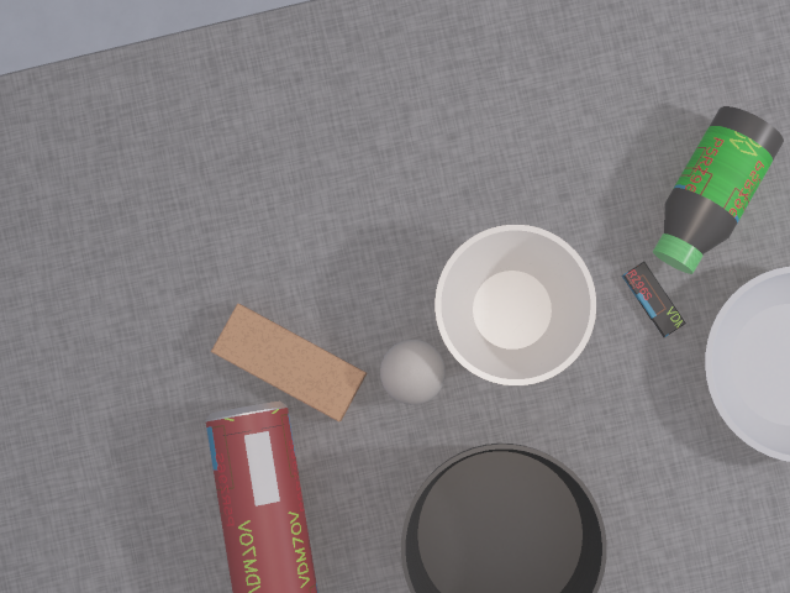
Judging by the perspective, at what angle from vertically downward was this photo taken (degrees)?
about 5 deg
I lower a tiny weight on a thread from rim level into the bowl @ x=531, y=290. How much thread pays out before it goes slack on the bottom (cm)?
about 5.0cm
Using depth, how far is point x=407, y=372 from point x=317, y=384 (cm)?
about 6.6cm
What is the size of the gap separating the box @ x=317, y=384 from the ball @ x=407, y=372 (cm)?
about 1.1cm
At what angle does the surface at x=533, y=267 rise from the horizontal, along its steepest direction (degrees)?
about 65 deg
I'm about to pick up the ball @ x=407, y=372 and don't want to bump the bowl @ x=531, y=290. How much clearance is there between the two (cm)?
about 1.5cm
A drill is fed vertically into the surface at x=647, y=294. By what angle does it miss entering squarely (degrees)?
about 1 deg
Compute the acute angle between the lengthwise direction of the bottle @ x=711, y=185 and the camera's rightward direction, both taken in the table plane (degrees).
about 59 deg
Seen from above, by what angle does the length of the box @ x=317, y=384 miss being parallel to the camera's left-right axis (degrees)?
about 29 deg
